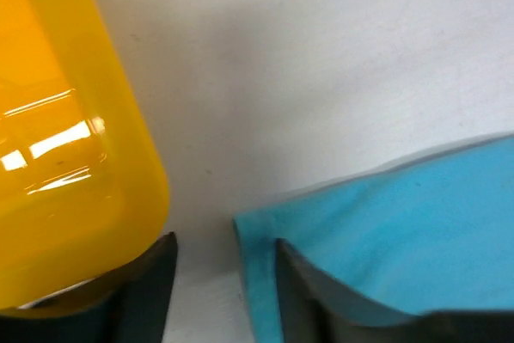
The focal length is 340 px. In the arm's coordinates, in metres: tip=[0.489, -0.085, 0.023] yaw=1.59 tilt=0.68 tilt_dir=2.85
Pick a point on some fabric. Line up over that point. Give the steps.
Fabric: pixel (417, 235)
Spot straight below the gripper: (220, 237)
Offset right in the image ≈ 0.108 m
Offset up in the image ≈ -0.005 m
Image right, in the arm's axes = (cos(yaw), sin(yaw)) = (cos(1.59), sin(1.59)) = (-0.019, 1.000)
Image up, in the arm's axes = (-sin(yaw), cos(yaw)) = (-1.000, -0.019)
Move = offset right × image right + offset up × image up = 0.108 × (-0.019, 1.000) + (-0.005) × (-1.000, -0.019) = (0.003, 0.108) m
New position = tip + move = (0.489, -0.085) + (0.003, 0.108) = (0.492, 0.023) m
Distance to move = √(0.003² + 0.108²) = 0.108 m
Lined up before the move (within 0.02 m)? 0.108 ≥ 0.02, so no
